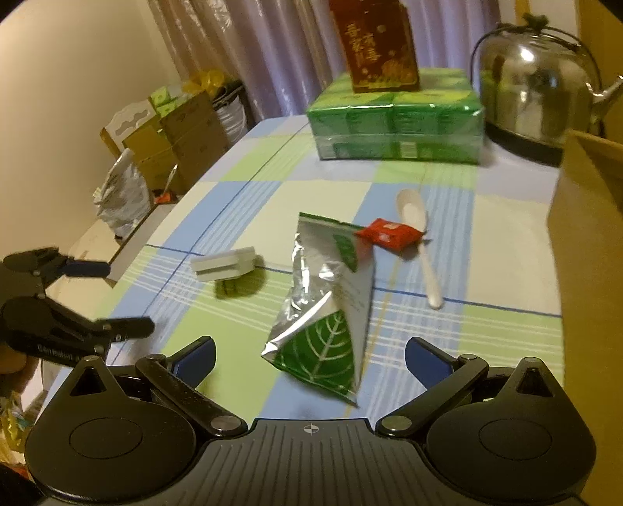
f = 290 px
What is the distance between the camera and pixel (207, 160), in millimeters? Its depth is about 1209 mm.
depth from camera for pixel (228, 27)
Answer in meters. About 1.108 m from the camera.
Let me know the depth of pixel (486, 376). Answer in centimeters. I'd estimate 7.4 cm.
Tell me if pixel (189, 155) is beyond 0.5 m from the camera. Yes
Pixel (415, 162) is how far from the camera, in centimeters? Close to 39.9 cm.
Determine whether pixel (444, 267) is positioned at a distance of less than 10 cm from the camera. No
